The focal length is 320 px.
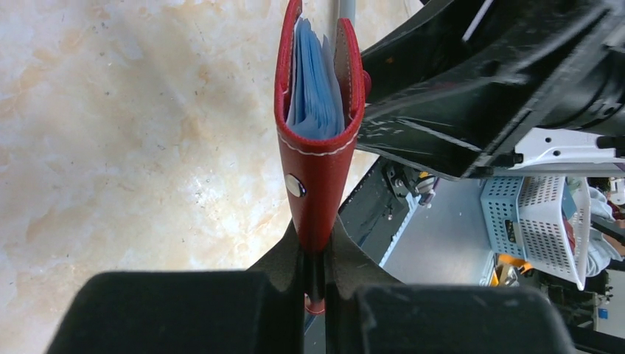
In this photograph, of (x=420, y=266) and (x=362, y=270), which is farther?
(x=420, y=266)

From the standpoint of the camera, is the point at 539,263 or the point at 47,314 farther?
the point at 539,263

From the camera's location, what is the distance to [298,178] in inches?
3.14

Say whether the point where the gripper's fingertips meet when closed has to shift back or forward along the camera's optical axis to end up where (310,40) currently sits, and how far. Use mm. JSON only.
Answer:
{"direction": "back", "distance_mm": 48}

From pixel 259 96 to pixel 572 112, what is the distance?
241 millimetres

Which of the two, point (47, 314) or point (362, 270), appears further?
point (47, 314)

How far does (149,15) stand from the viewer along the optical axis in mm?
233

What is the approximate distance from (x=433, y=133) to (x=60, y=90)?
0.23 m

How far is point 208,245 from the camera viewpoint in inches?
10.68

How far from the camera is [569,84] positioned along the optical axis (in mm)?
144

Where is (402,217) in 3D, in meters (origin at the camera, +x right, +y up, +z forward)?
(0.133, -0.064, 0.503)

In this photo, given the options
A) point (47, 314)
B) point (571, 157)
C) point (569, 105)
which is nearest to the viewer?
point (569, 105)

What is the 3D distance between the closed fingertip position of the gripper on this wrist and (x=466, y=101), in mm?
94

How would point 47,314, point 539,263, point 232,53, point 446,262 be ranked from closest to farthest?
1. point 47,314
2. point 232,53
3. point 446,262
4. point 539,263

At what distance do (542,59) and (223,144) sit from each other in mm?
231

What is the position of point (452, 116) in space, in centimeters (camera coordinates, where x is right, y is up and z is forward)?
(7.0, 3.1, 16.4)

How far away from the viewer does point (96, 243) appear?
211 mm

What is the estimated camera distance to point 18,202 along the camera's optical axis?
183mm

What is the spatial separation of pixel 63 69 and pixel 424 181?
0.49 m

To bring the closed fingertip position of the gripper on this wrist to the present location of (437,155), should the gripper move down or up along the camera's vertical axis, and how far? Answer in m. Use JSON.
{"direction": "up", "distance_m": 0.031}

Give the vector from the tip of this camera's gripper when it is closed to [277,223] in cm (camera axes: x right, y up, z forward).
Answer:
(-4.1, -2.8, 17.7)

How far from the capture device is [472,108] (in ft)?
0.53

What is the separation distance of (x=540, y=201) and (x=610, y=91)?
646 millimetres

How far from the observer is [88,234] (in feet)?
0.68

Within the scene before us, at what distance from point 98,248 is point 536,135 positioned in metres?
0.47

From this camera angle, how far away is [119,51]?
21.9 cm

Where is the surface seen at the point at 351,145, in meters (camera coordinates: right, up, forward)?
(0.008, 0.008, 0.077)
